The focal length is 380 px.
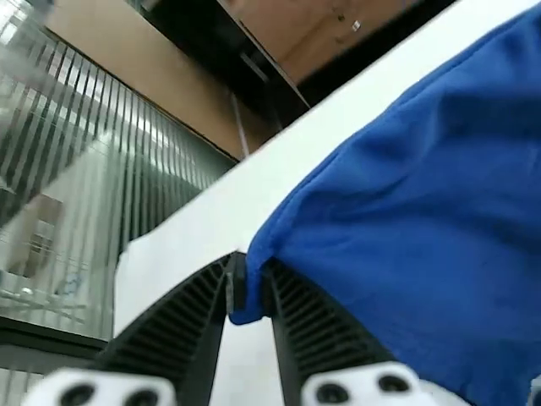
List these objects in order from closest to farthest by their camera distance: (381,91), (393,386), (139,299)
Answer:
(393,386)
(381,91)
(139,299)

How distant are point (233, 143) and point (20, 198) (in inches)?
39.10

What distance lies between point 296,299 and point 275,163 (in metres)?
0.489

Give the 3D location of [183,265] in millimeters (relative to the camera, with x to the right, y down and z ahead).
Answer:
(-140, 100, 613)

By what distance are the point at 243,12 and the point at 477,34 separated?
126.3cm

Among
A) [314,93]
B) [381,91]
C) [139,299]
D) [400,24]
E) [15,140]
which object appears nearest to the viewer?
[381,91]

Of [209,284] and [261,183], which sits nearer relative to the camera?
[209,284]

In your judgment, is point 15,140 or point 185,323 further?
point 15,140

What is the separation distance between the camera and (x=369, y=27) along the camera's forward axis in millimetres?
1517

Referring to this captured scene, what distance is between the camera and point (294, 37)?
5.225ft

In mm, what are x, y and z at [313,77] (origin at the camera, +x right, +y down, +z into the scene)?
(201, -587, 1789)

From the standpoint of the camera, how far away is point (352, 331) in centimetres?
9.0

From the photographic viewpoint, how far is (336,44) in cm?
159.7

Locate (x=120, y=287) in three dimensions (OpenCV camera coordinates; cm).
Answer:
(-27.3, 15.4, 70.0)

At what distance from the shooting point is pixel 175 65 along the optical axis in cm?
171.3

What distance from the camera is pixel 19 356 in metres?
0.674

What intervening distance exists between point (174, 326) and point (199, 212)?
0.567 metres

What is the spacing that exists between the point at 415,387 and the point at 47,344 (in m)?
0.817

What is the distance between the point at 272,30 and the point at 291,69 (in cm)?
19.6

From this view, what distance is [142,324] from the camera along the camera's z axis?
3.60 inches

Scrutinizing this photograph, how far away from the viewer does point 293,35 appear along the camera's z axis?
158.3 centimetres

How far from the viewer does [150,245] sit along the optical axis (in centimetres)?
69.8

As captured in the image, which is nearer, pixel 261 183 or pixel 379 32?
pixel 261 183
